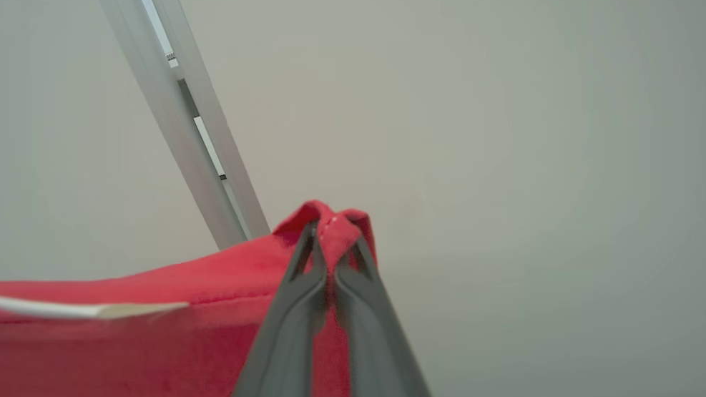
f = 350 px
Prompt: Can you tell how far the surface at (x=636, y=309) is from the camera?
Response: about 0.490 m

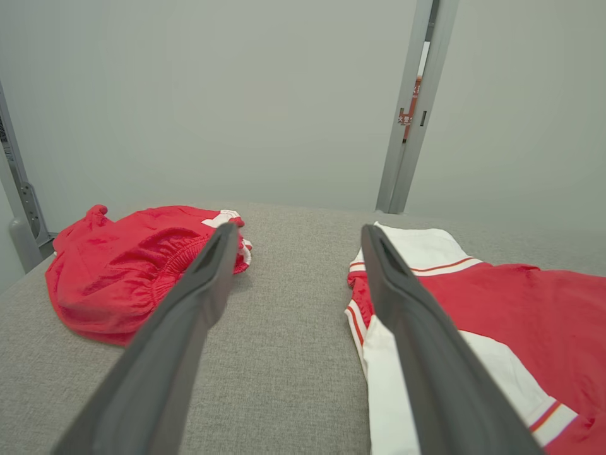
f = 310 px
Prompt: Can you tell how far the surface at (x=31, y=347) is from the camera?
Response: about 0.238 m

